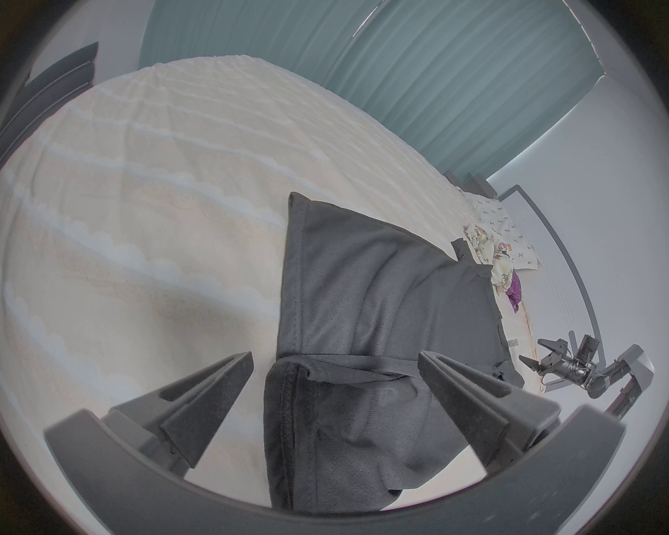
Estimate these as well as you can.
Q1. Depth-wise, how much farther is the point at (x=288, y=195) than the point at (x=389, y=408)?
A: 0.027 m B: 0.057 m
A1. B

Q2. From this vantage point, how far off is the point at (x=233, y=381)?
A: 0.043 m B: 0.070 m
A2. B

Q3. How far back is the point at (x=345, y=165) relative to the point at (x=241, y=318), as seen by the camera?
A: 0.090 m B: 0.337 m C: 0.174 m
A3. C

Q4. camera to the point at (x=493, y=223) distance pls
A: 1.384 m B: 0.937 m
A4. B

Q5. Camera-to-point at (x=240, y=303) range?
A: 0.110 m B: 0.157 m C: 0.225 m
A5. A

